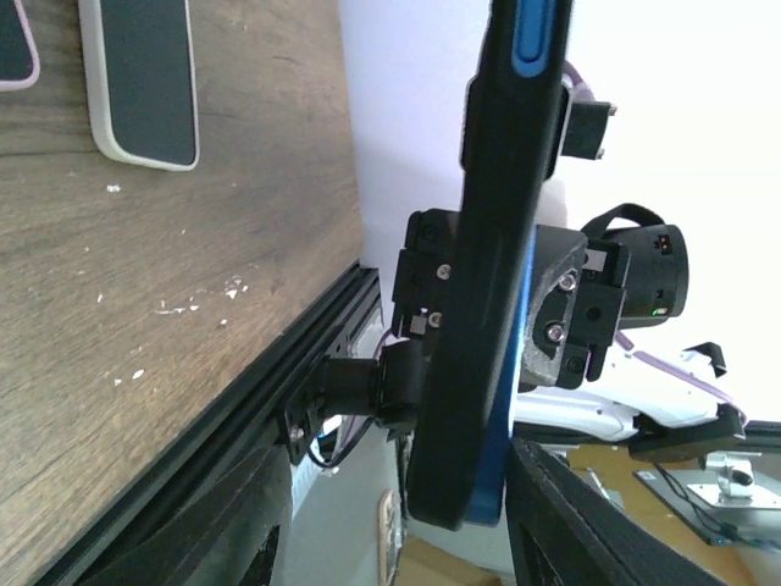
Operator: How far forward along the gripper's pointing direction does the phone seen at (137, 43) sit relative to the gripper's fingertips? A rough figure will do. Answer in a sentence.
Robot: For the fingertips to be even with the phone seen at (137, 43), the arm must advance 0.22 metres.
Operator: How far should you strafe to line up with the phone seen at (137, 43)? A rough figure will do. Answer in a sentence.
Robot: To be in line with the phone seen at (137, 43), the fingertips should slide 0.14 metres left.
